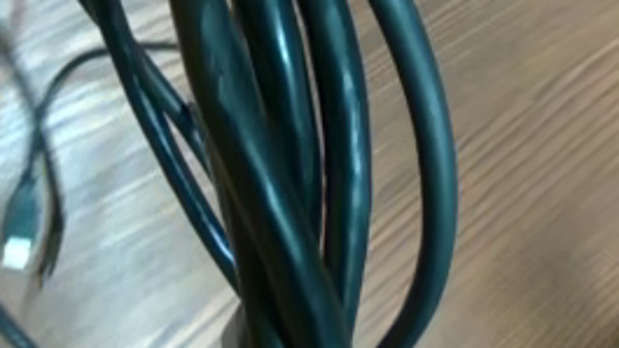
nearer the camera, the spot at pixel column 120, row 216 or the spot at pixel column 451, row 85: The spot at pixel column 120, row 216
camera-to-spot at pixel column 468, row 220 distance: 51.0 centimeters
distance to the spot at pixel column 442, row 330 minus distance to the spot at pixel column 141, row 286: 7.3 centimeters
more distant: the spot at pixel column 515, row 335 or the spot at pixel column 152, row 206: The spot at pixel column 515, row 335
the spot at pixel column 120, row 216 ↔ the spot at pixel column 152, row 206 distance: 1.9 centimeters
